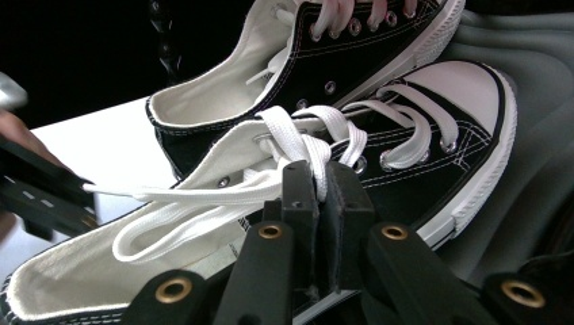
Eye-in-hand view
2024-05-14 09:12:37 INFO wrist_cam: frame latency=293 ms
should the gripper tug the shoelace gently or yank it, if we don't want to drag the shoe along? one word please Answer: gently
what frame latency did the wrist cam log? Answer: 293 ms
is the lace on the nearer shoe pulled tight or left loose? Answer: loose, with floppy loops
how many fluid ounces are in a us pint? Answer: there are 16 us fluid ounces in a us pint.
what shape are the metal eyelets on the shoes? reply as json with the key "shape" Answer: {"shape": "round"}
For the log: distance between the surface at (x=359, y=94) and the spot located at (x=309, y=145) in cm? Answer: About 10.5 centimetres apart.
